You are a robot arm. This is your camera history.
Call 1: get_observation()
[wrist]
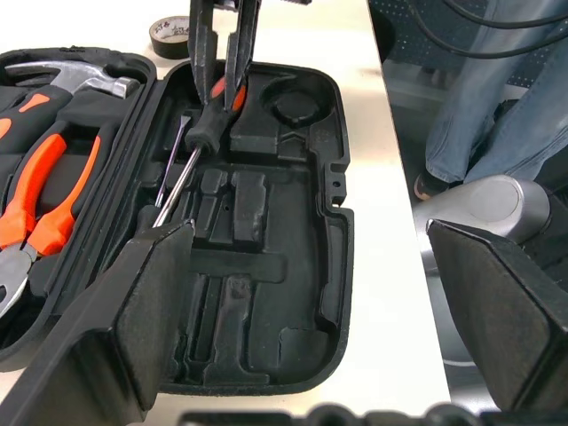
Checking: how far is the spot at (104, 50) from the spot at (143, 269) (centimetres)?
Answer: 27.9
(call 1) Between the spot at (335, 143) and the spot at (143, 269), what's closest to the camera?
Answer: spot at (143, 269)
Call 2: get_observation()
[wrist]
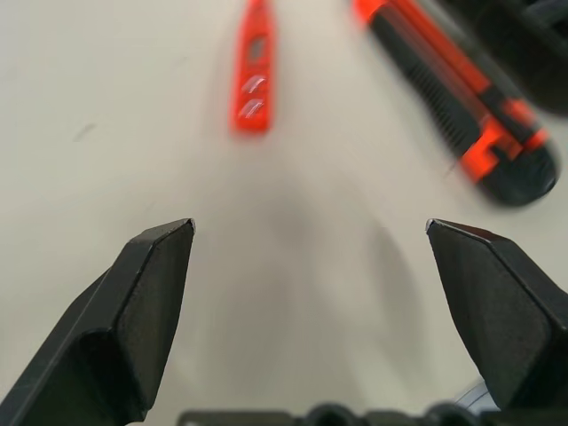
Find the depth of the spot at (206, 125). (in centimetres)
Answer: 14.4
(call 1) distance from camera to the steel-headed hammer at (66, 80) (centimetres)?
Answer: 27.1
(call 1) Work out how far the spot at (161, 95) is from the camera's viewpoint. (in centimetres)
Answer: 26.1
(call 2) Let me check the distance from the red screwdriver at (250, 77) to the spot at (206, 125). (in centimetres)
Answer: 2.9
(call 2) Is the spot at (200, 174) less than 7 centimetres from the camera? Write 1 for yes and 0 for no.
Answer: 0
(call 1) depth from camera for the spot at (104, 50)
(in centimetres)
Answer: 27.9
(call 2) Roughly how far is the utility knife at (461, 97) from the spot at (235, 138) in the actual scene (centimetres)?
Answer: 10.0
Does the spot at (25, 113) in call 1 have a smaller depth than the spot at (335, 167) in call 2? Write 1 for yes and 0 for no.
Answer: 0
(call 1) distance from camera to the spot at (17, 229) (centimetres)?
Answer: 19.8
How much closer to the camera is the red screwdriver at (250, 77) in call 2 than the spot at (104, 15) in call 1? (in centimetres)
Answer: 20.1
